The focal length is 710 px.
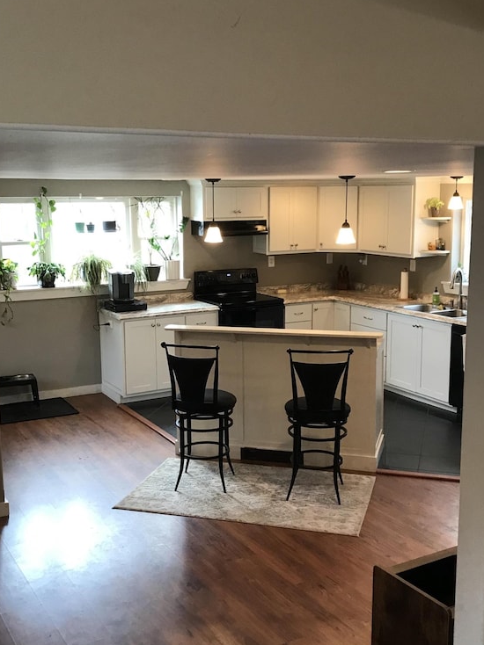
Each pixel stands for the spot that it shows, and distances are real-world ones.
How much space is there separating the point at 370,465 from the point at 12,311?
3.81m

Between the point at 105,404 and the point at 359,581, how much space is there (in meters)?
3.84

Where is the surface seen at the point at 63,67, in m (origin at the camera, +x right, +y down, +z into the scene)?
(-0.35, -0.50, 1.40)

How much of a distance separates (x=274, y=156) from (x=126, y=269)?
5.04 meters

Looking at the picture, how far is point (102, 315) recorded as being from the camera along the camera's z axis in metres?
7.30

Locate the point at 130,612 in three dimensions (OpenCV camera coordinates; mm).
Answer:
(-566, 1475, 3613)

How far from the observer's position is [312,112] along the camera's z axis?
1.69 m

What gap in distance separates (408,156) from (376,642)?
1842mm

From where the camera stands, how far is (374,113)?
1.80 meters

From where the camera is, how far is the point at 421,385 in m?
6.97

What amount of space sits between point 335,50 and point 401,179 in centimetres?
583

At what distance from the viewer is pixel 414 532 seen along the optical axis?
14.5ft

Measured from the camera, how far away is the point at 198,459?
5102 millimetres

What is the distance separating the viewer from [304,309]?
801 cm

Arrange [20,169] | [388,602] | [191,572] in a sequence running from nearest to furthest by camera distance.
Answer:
[388,602]
[20,169]
[191,572]

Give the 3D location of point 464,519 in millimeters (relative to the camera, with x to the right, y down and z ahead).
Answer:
(708, 630, 2277)

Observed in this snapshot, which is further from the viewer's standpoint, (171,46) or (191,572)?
(191,572)

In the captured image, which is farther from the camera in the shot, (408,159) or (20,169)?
(20,169)

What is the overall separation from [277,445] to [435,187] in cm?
340

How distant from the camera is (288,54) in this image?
165 centimetres

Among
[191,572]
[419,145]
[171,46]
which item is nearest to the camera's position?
[171,46]

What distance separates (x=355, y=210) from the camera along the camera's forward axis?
8.01 meters

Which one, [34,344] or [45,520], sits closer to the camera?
[45,520]
